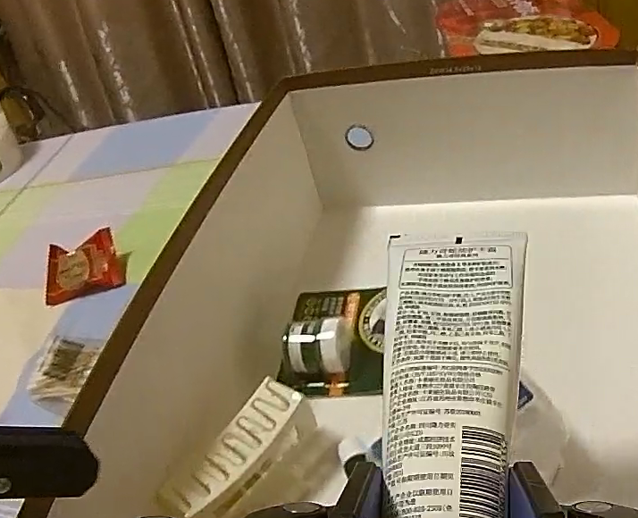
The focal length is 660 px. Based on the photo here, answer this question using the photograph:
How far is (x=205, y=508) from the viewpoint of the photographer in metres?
0.286

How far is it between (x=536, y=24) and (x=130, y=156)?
0.443m

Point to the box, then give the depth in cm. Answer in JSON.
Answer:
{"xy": [475, 130], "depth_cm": 44.1}

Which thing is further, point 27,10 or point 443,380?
point 27,10

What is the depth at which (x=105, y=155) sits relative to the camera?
0.739 meters

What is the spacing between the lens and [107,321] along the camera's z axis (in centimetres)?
49.7

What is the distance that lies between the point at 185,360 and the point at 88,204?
0.386 m

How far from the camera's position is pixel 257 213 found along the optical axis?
1.356ft

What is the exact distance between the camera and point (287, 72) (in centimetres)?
170.2

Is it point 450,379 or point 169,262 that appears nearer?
point 450,379

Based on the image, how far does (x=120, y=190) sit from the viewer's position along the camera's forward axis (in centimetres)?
65.9

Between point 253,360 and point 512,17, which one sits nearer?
point 253,360

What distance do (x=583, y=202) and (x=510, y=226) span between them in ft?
0.186

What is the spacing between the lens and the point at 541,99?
0.411 meters

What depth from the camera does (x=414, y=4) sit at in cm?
147.0

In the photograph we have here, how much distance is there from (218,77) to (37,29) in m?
0.577

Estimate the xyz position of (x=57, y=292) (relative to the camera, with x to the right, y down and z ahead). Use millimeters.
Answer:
(-222, 24, 534)

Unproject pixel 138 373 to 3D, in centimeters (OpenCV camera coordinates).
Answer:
(-8.3, 5.0, 29.2)

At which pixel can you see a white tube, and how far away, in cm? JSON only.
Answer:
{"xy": [457, 345], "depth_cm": 15.4}
